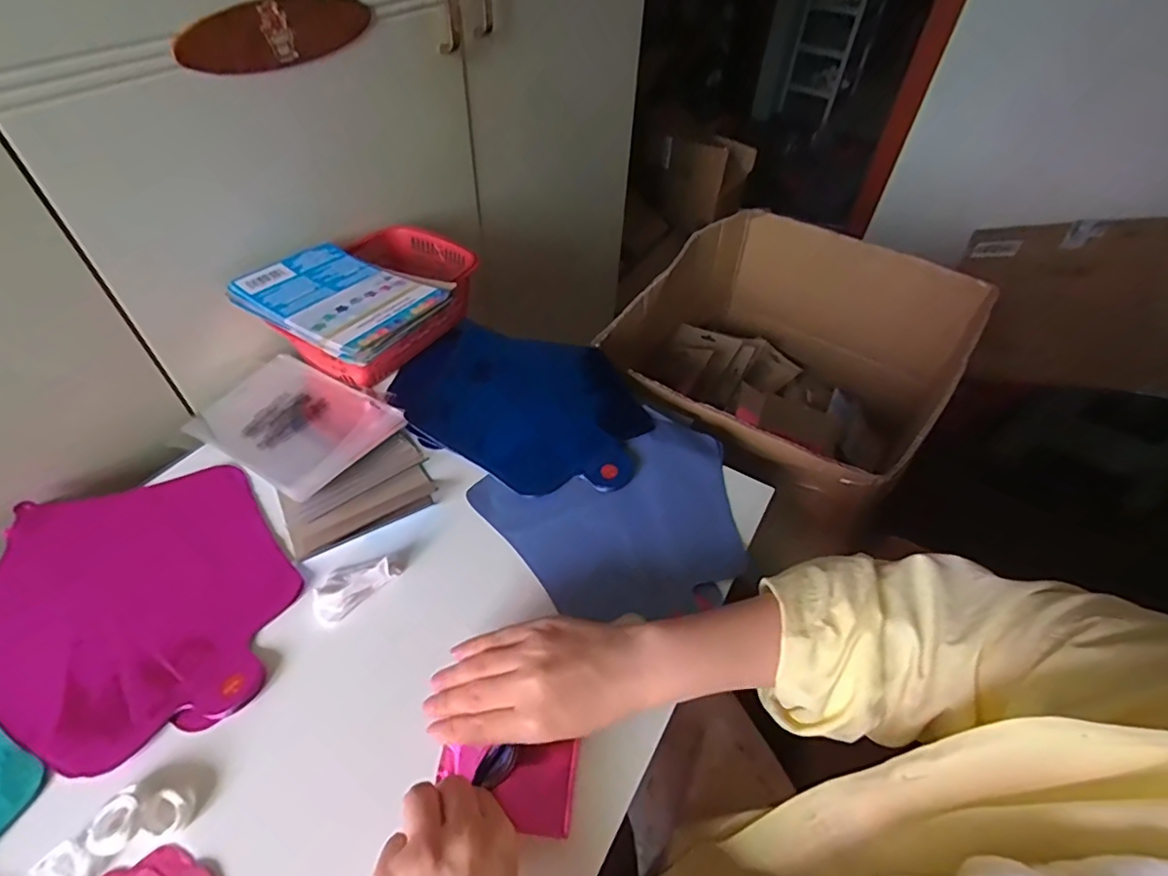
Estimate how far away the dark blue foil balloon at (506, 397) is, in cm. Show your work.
Edges: (410, 360), (634, 476)
True size ≈ 26.7 cm
Size in pixels = √((634 - 410)² + (476 - 360)²) = 252 px
Focal length ≈ 560 px
Distance from the camera = focal length · true size / size in pixels = 560 · 26.7 / 252 = 59.3 cm
